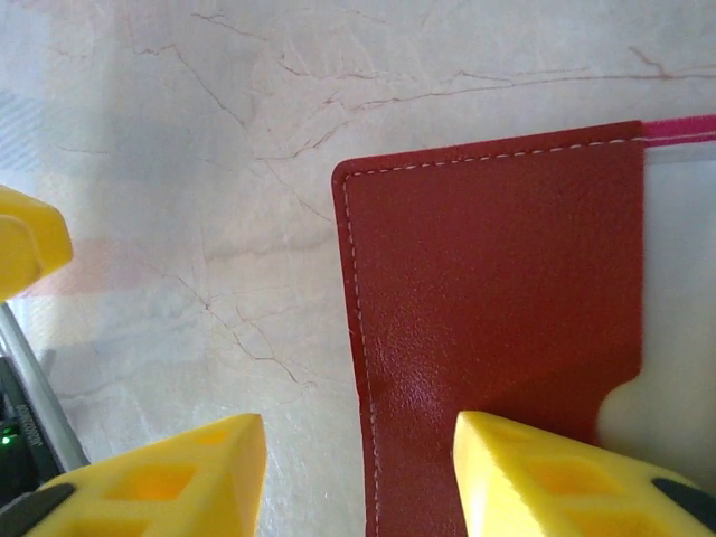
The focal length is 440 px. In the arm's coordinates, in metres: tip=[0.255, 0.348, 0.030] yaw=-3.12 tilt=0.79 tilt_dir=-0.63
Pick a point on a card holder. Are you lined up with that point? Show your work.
Card holder: at (492, 290)
Going straight down, the gripper lands at: (398, 416)
Offset right in the image ≈ 0.024 m
Offset up in the image ≈ 0.030 m
Image right, in the arm's axes = (cos(yaw), sin(yaw)) = (cos(-3.12), sin(-3.12)) = (-1.000, -0.022)
Image up, in the arm's axes = (-sin(yaw), cos(yaw)) = (0.022, -1.000)
Move = offset right * image right + offset up * image up = 0.024 * (-1.000, -0.022) + 0.030 * (0.022, -1.000) = (-0.023, -0.031) m
New position = tip + move = (0.255, 0.348) + (-0.023, -0.031) = (0.232, 0.317) m
Distance to move = sqrt((-0.023)^2 + (-0.031)^2) = 0.039 m
Lined up (within 0.02 m)? 0.039 >= 0.02, so no
